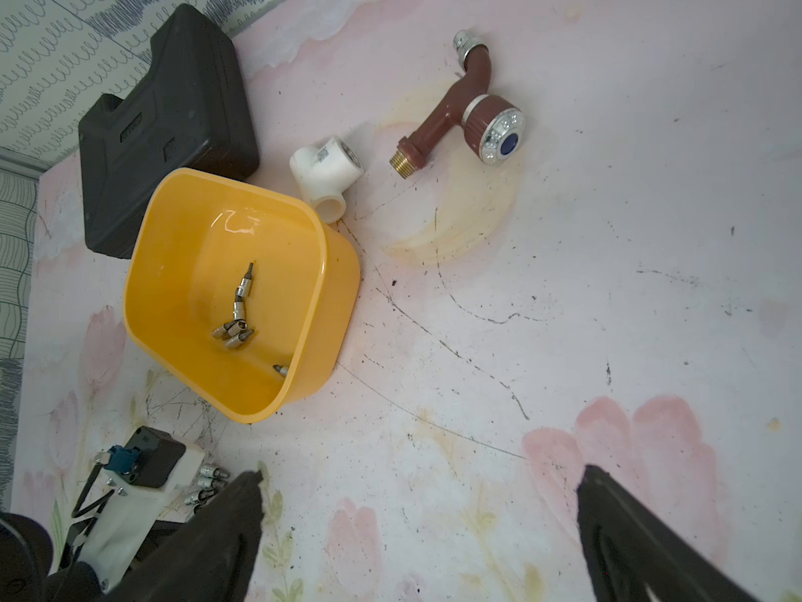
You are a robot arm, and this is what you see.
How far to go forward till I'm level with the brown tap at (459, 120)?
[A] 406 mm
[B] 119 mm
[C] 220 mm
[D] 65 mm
[C] 220 mm
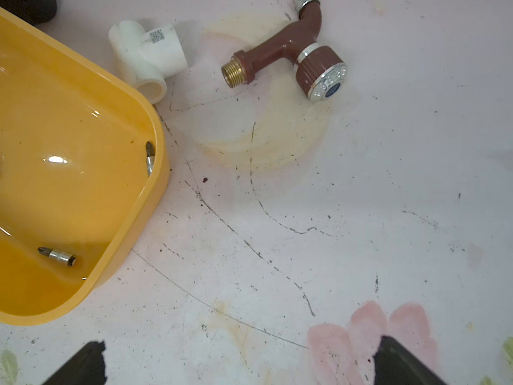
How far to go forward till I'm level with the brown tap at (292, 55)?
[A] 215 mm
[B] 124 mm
[A] 215 mm
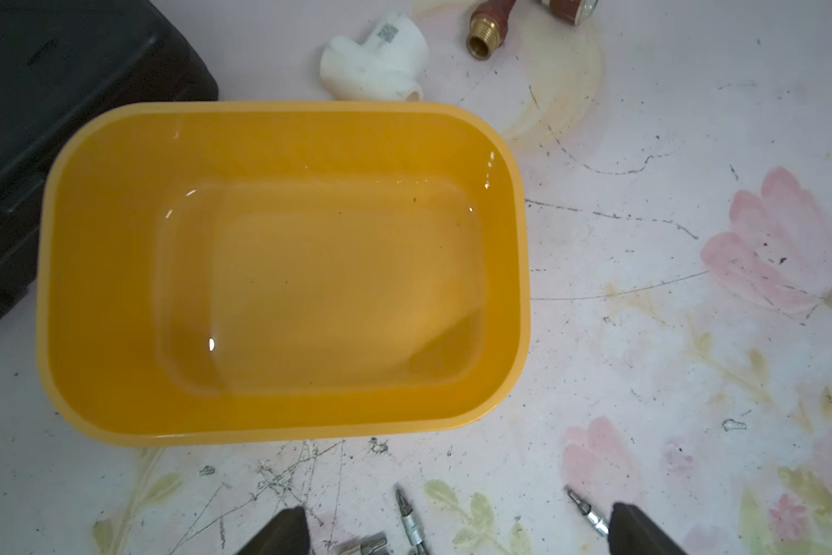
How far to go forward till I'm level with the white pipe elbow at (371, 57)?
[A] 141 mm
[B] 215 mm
[B] 215 mm
